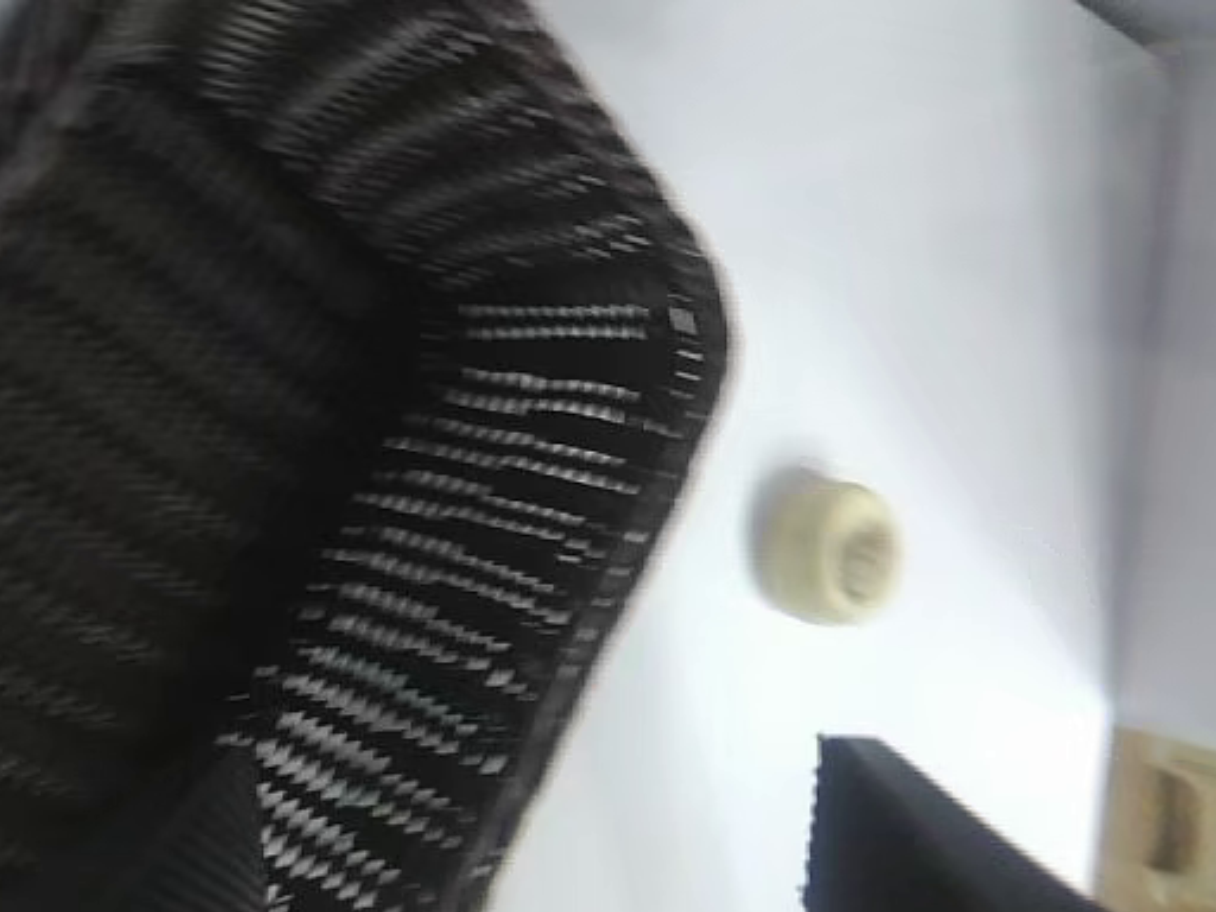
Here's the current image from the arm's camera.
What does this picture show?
A dark, ribbed, woven-looking item with light stripes lies on a white surface beside a small, round, cream-yellow object.
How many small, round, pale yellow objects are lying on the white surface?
Just one.
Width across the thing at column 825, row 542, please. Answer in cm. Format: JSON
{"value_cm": 6.5}
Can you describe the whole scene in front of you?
You are looking at a bright white surface, with a large dark item with ribbed texture and pale stitch-like stripes filling the left side. A small, rounded, pale yellow object with a recess in its end sits to the right of it. Dark gripper tips show along the bottom edge, and part of a tan object is visible at the lower right.
